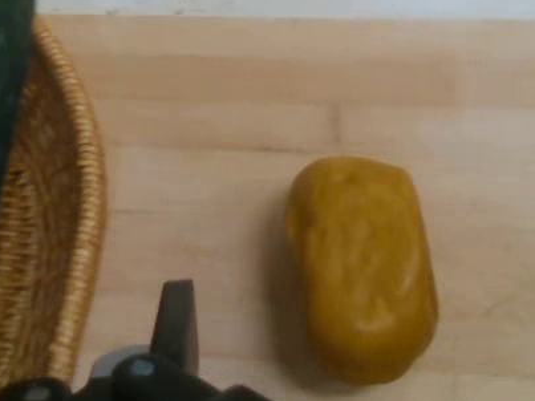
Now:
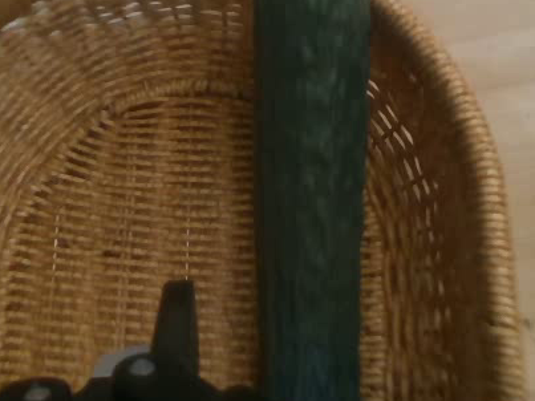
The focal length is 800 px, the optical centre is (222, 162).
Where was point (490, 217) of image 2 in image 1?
[77, 252]
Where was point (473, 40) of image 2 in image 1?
[168, 99]
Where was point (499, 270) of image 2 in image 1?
[69, 297]
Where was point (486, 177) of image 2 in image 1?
[84, 218]
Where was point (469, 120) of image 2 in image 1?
[85, 167]
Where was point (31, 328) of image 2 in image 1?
out of view
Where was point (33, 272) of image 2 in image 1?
out of view
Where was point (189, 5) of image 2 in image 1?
out of view
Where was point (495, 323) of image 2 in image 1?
[53, 341]
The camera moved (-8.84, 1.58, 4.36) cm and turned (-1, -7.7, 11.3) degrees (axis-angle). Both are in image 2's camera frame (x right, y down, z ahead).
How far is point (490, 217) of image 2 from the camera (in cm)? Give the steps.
In image 1: (77, 252)
Lens distortion: small
Corrected for the turn = (77, 252) rotated by (1, 7.7, -11.3) degrees = (204, 253)
Shift in x = 204 - 490 = -286 px
Pixels from centre = 204 - 222 = -18 px
Depth = (focal length * move right - pixels from centre * move ahead) / shift = (800 * (-8.84) - (-18) * 4.36) / (-286) = (-7072 - (-78.48)) / (-286) = -6993.52 / (-286) = 24.5 cm
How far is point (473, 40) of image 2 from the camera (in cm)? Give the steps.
In image 1: (168, 99)
Lens distortion: small
Corrected for the turn = (168, 99) rotated by (1, 7.7, -11.3) degrees = (262, 86)
Shift in x = 262 - 473 = -211 px
Pixels from centre = 262 - 222 = 40 px
Depth = (focal length * move right - pixels from centre * move ahead) / shift = (800 * (-8.84) - 40 * 4.36) / (-211) = (-7072 - 174.4) / (-211) = -7246.4 / (-211) = 34.3 cm
